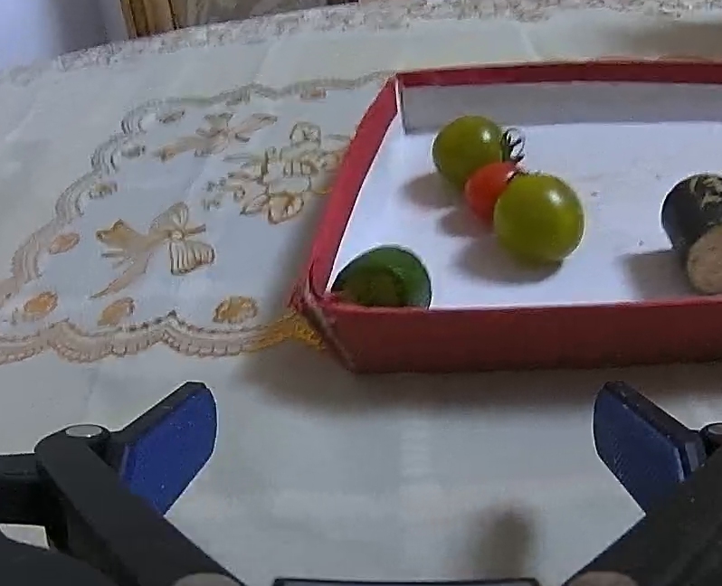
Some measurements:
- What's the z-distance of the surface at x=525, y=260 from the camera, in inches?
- 10.3 in
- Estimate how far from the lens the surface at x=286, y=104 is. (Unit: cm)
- 43.5 cm
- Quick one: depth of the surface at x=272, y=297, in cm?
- 26.7 cm
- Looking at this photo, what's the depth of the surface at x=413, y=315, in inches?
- 7.9 in
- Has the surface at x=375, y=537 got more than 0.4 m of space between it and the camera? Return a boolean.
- False
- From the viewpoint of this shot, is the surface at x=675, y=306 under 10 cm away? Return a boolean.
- False
